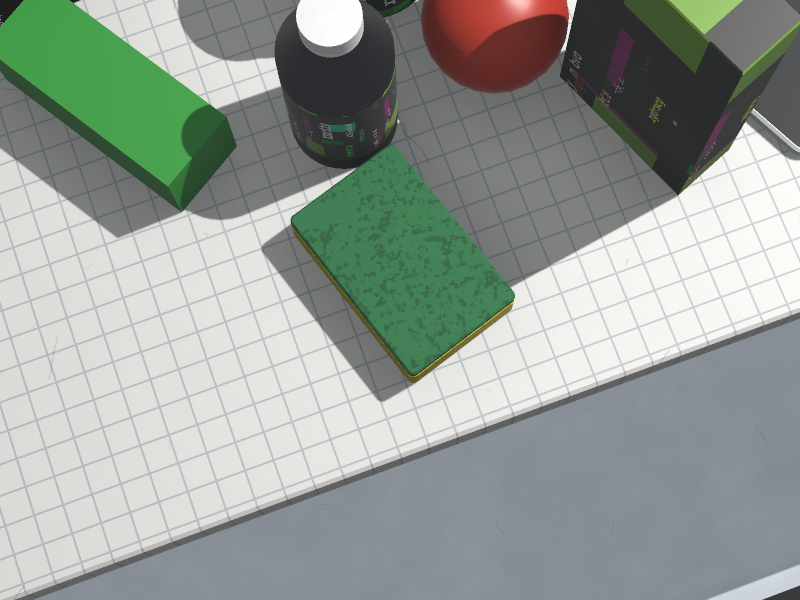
The camera's distance to the spot at <711, 104> comes out to 27.8 inches.
The camera's distance to the spot at <559, 490> comes out to 67.6 inches.
The camera's distance to the block @ <115, 98> comes out to 31.3 inches.
The camera's distance to the bottle @ <338, 80> comes out to 28.8 inches.
The camera's distance to the sponge @ <402, 263> comes out to 31.2 inches.
The camera's distance to the spot at <91, 588> comes out to 67.0 inches.
The camera sees the spot at <668, 75> at a depth of 28.5 inches.
